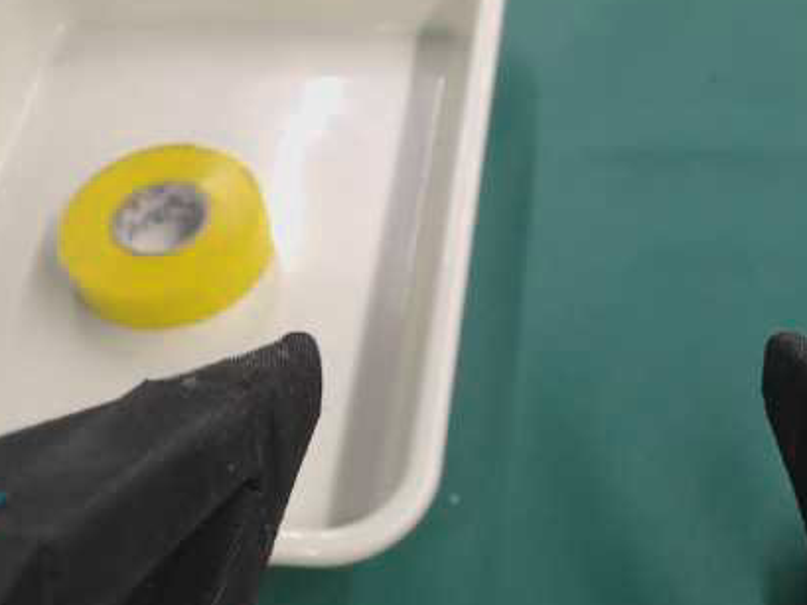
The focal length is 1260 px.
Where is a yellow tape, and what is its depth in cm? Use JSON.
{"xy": [162, 241], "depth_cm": 46.5}
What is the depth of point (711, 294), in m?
0.463
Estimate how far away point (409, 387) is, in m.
0.426
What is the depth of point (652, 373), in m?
0.443
